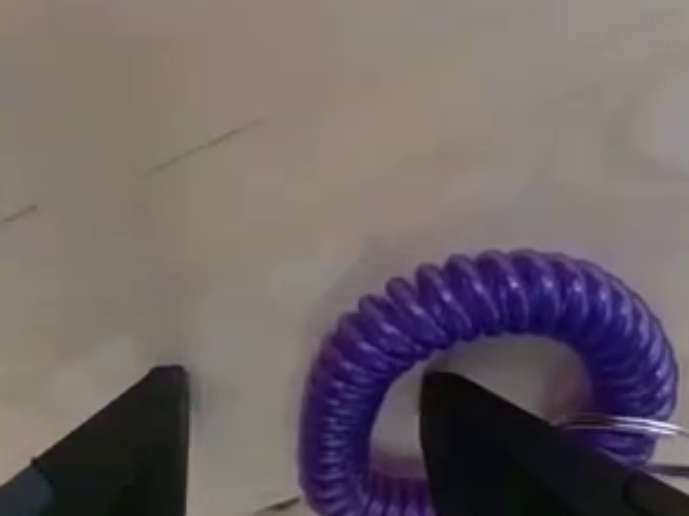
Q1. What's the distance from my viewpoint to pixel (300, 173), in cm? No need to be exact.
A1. I'd say 10 cm.

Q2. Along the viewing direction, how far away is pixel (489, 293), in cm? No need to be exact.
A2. About 10 cm from the camera.

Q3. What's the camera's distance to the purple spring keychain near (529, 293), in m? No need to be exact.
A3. Depth: 0.10 m.

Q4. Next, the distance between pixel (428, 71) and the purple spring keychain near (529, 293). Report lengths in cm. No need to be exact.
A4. Around 3 cm.

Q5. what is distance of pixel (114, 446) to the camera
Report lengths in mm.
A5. About 75 mm from the camera.

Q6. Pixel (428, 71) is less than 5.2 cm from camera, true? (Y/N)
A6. N

